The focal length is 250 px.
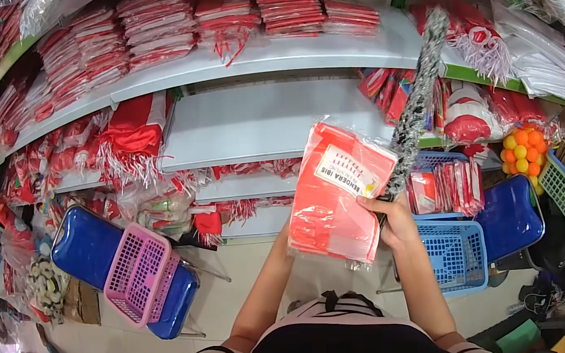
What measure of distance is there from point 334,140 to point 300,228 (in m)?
0.141

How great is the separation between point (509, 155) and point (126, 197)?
187.2cm

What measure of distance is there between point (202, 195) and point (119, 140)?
1.688 ft

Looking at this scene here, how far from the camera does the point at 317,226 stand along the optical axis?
14.48 inches

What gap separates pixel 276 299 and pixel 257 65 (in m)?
0.485

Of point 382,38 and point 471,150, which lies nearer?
point 382,38

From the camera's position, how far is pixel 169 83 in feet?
1.849

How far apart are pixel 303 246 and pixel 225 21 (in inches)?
20.74

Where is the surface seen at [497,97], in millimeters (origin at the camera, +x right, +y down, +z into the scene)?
(868, -342, 716)

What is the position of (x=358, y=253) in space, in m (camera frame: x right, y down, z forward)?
(0.111, 0.115, 0.352)

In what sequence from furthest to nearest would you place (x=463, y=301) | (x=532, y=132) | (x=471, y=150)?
(x=463, y=301) > (x=471, y=150) > (x=532, y=132)

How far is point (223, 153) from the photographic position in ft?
2.760

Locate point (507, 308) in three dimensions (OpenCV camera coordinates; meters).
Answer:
(1.458, 0.902, 0.987)

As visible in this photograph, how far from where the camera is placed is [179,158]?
0.840 m

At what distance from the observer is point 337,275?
4.407 feet

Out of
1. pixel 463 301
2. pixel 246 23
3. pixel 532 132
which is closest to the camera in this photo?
pixel 246 23

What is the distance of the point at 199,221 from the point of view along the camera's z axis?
138.3 cm

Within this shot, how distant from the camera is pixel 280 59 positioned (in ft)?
1.719

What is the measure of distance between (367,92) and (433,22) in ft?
1.785

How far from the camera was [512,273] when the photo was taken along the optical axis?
3.429 ft

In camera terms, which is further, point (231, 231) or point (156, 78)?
point (231, 231)

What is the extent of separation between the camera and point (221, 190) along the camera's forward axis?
117.6 cm
